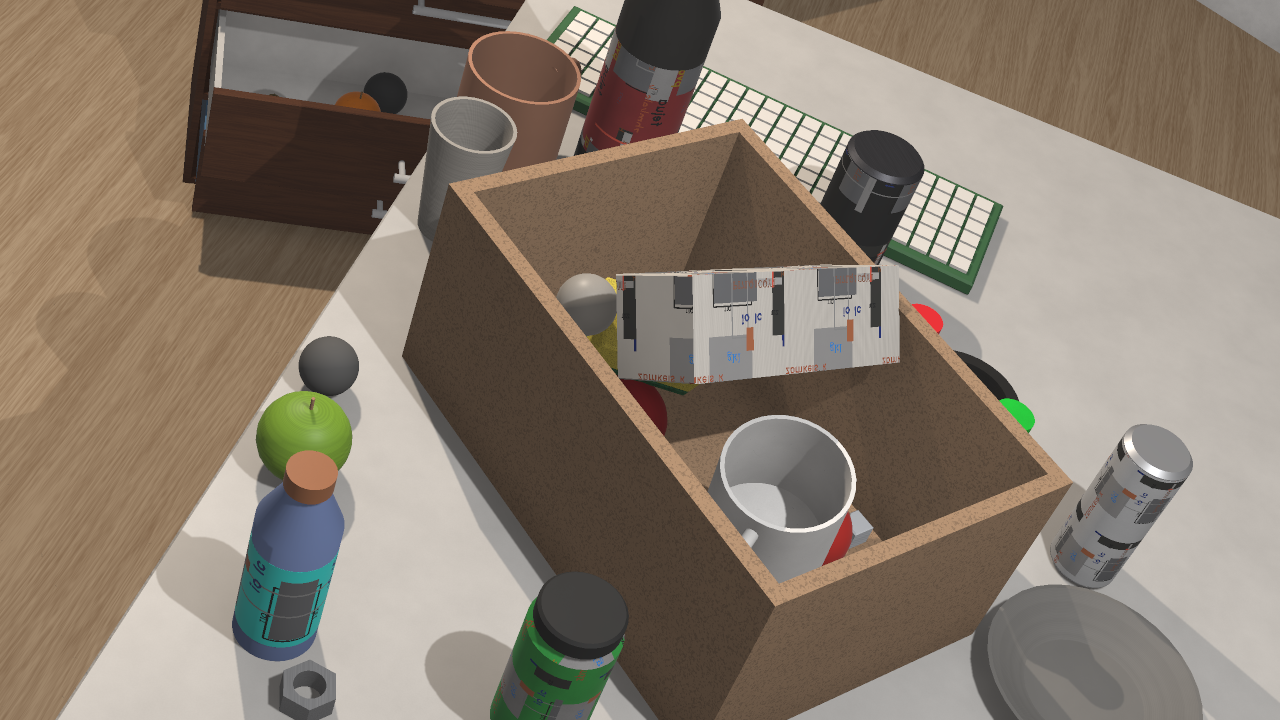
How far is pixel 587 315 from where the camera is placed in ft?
4.198

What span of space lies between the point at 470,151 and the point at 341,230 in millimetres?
1122

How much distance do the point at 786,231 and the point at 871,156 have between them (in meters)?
0.162

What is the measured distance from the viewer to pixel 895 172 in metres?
1.516

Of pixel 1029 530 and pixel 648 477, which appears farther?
pixel 1029 530

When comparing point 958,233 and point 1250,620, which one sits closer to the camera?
point 1250,620

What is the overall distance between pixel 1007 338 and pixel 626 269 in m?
0.357

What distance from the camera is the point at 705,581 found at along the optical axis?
115.0cm

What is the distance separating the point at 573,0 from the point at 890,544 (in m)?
0.795

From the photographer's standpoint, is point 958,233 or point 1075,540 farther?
point 958,233

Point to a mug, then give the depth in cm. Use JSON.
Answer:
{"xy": [785, 491], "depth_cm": 131.6}

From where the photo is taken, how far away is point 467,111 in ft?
4.803

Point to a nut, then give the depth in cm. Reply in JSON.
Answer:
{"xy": [313, 680], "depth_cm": 117.1}

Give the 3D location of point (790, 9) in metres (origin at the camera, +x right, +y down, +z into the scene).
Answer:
(0.254, -0.593, 3.207)

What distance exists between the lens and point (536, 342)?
1.240 metres

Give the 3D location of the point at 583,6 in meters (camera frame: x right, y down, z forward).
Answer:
(-0.053, -0.331, 1.776)

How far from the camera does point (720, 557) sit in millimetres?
1131

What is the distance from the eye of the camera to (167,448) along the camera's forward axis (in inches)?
86.03

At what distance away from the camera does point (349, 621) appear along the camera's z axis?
121.9 centimetres
